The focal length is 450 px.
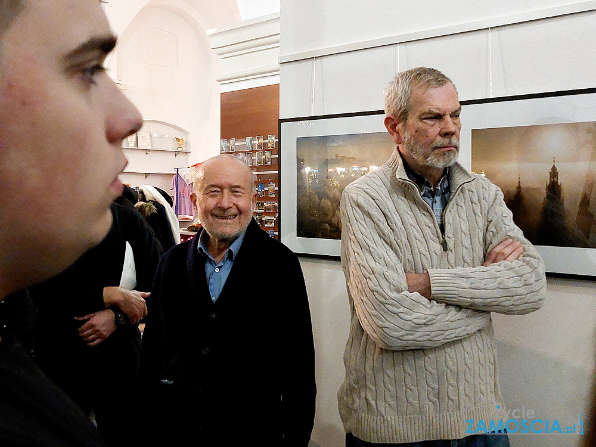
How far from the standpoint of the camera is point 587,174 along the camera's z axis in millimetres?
2004

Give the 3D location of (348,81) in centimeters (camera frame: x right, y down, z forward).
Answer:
(31, -86, 270)

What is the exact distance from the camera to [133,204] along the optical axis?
11.3ft

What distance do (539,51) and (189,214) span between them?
7756 millimetres

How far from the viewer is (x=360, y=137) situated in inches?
104

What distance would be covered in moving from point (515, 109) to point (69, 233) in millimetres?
2243

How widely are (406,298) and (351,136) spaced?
136 cm

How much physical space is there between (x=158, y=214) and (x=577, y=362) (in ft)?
9.66

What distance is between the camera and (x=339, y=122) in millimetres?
2699

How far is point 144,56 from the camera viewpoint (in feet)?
30.5

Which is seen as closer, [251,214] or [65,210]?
[65,210]

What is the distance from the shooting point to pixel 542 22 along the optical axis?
212 cm

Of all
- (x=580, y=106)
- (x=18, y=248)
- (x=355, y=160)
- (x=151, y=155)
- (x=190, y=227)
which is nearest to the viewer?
(x=18, y=248)

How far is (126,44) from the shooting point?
29.1ft

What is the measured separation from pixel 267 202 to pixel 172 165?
5.88m

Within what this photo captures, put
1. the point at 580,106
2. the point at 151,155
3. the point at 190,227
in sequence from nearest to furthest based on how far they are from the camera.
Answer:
the point at 580,106 < the point at 190,227 < the point at 151,155

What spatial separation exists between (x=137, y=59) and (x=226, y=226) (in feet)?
27.5

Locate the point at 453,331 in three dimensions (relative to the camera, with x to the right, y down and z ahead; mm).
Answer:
(541, 374, 1551)

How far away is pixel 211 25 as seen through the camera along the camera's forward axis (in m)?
9.79

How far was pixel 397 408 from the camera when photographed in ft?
5.31

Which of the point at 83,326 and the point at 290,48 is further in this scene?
the point at 290,48

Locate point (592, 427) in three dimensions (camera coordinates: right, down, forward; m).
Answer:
(0.30, 0.21, 0.46)

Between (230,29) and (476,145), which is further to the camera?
(230,29)
